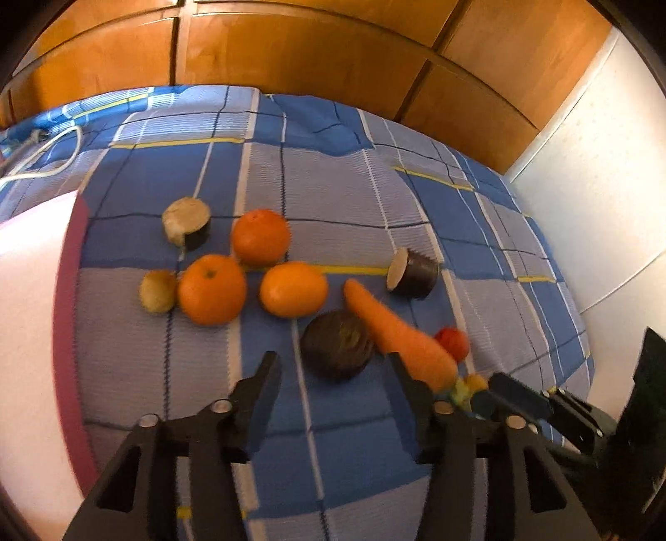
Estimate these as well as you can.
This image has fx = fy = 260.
**Question:** I need to know: is the point at (317, 296) over 6 centimetres from the camera? Write 1 for yes and 0 for no.
**Answer:** 1

**Question:** I need to know: is the point at (339, 349) over 34 centimetres from the camera? Write 1 for yes and 0 for no.
**Answer:** 0

**Question:** I need to know: is the point at (297, 234) over 10 centimetres from the camera? Write 1 for yes and 0 for no.
**Answer:** 1

